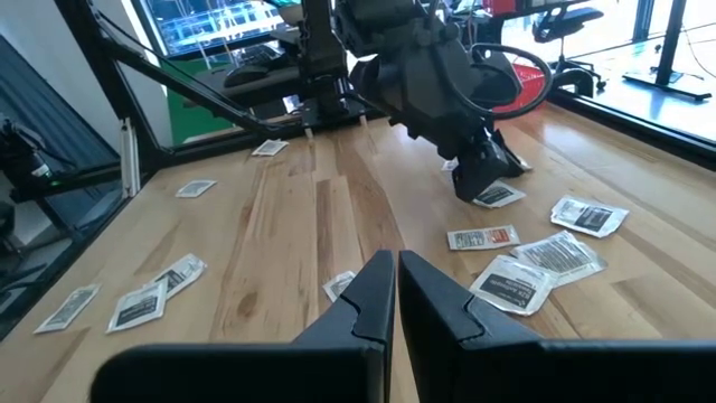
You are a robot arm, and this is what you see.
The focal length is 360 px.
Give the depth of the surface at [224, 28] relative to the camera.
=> 328.1 centimeters from the camera.
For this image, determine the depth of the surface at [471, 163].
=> 36.3 centimeters.
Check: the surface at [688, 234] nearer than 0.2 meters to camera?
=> No
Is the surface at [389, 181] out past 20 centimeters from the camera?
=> Yes
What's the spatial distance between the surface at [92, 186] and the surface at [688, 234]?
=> ~90.8 centimeters
